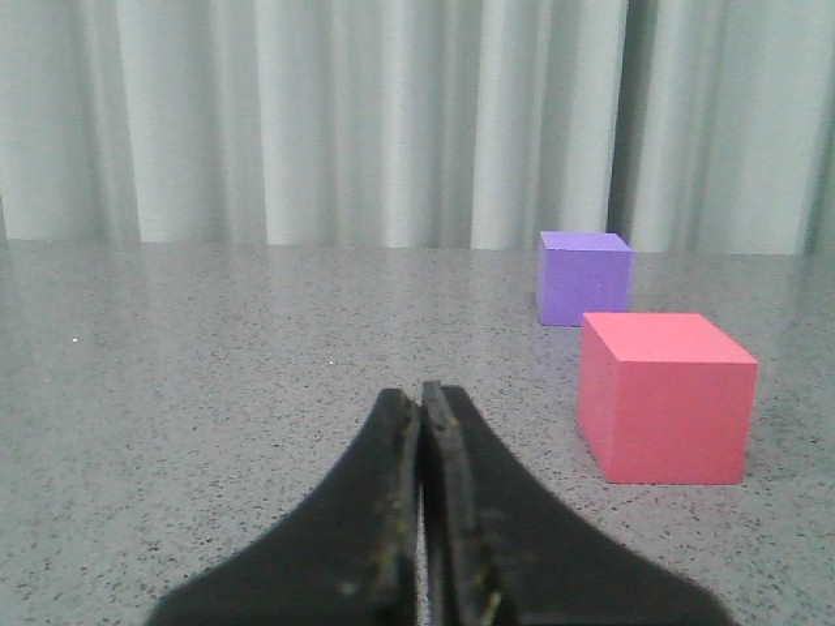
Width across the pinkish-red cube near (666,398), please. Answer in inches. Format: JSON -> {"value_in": 3.2}
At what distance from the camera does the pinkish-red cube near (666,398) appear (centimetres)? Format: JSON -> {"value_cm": 27.9}
